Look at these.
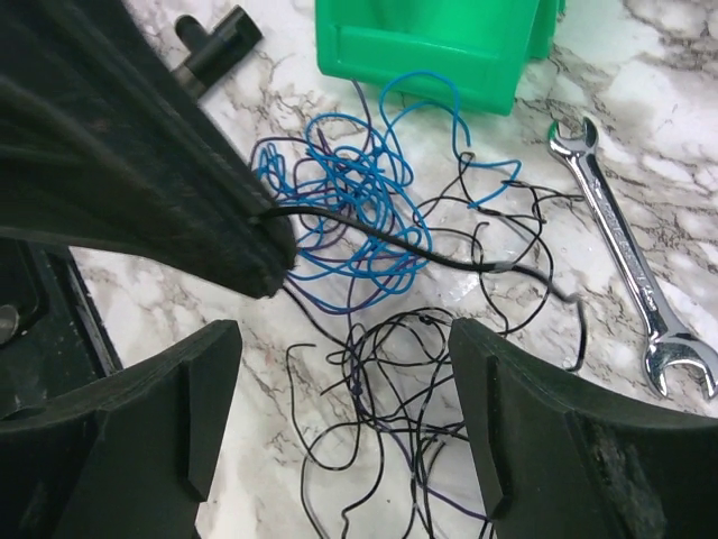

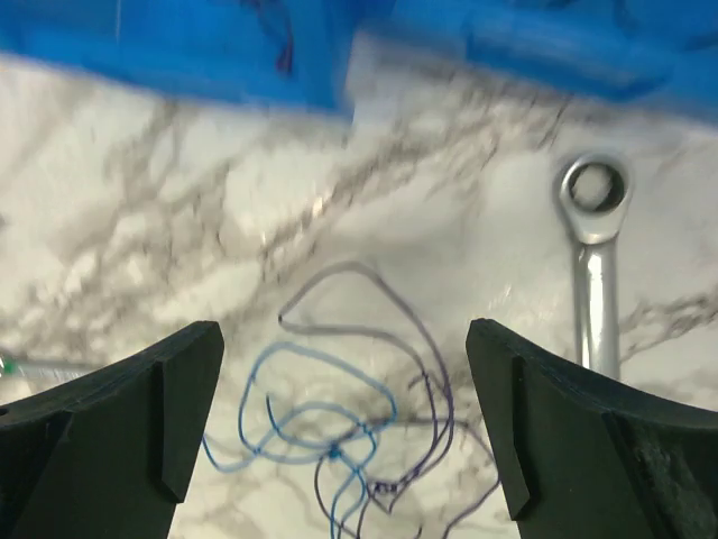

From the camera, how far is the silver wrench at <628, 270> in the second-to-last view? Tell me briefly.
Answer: Roughly 8.2 in from the viewpoint.
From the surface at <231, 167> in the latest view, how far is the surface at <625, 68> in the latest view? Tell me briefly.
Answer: Roughly 7.3 in.
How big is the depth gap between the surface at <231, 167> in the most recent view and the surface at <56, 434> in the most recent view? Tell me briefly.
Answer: By about 6.7 in.
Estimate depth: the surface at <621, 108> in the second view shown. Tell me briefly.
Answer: 8.1 in.
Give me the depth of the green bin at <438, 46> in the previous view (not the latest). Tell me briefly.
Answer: Looks like 8.8 in.
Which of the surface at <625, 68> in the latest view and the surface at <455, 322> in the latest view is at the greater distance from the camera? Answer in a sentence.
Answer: That's the surface at <455, 322> in the latest view.
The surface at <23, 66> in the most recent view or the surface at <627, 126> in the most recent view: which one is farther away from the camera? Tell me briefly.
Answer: The surface at <23, 66> in the most recent view.
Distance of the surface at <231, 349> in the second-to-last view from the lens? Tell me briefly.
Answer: Approximately 5.5 in.
